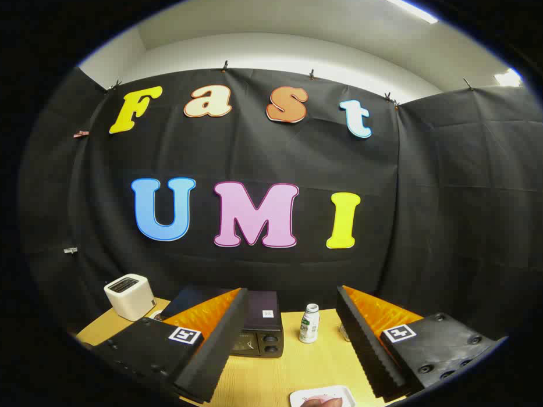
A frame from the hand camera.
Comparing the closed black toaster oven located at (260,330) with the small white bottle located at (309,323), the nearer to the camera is the closed black toaster oven.
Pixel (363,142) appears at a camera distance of 35 inches.
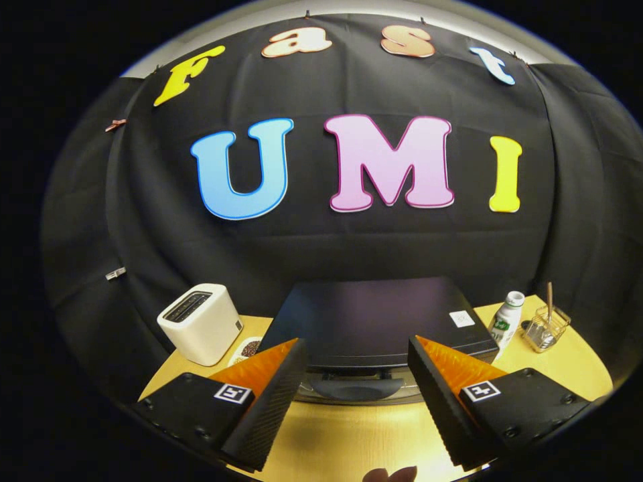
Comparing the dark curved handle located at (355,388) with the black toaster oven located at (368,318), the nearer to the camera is the dark curved handle.
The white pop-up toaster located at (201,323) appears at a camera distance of 16 inches.
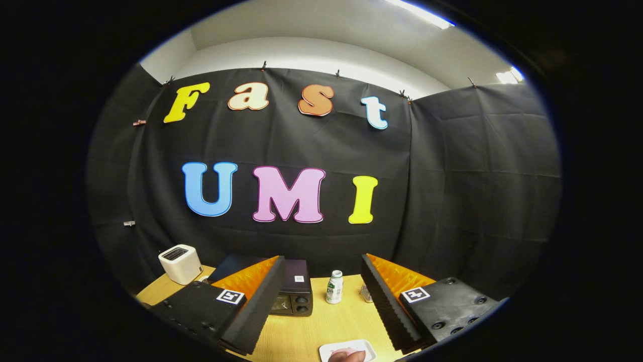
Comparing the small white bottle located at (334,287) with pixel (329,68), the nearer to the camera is the small white bottle located at (334,287).
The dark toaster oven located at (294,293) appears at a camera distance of 15 inches.
